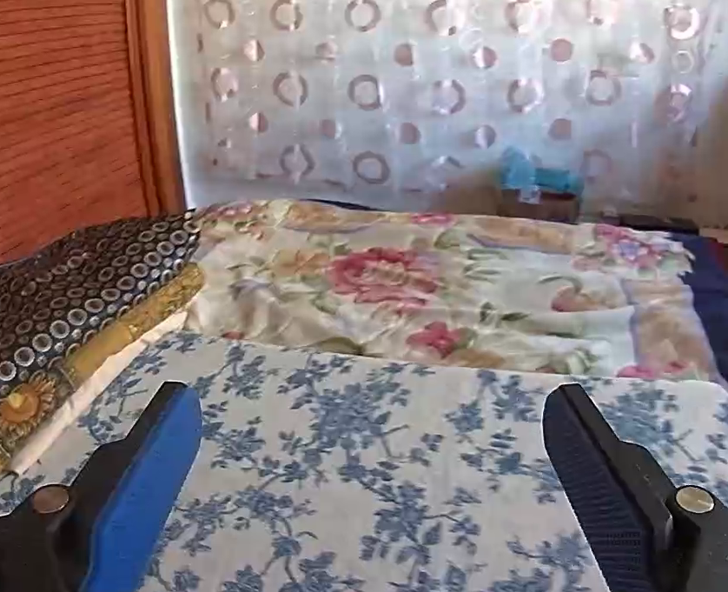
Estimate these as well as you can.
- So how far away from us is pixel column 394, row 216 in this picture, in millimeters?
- Pixel column 394, row 216 sits about 1532 mm away.
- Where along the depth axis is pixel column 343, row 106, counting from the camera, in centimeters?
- It's about 210.1 cm away.
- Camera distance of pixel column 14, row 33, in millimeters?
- Estimated at 798 mm.
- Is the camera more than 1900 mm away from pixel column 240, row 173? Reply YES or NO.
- YES
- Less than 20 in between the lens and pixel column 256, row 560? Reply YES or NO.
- YES
